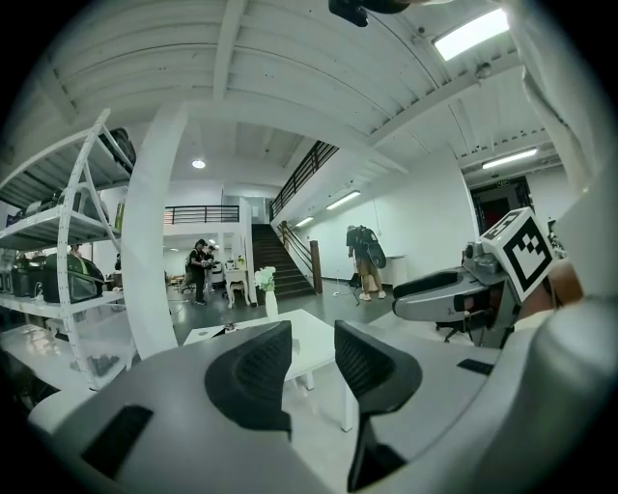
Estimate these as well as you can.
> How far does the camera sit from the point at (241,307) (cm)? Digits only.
267
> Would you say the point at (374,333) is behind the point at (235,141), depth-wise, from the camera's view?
nope
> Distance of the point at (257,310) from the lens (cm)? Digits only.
250
